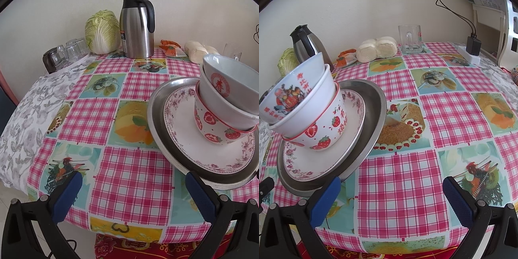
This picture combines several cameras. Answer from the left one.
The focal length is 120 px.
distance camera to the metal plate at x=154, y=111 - 18.2 centimetres
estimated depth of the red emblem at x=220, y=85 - 9.2 centimetres
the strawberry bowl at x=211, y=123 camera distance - 12.9 centimetres
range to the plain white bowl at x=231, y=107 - 8.9 centimetres
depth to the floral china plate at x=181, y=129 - 18.3 centimetres
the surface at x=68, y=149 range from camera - 22.5 centimetres
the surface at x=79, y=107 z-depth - 29.0 centimetres
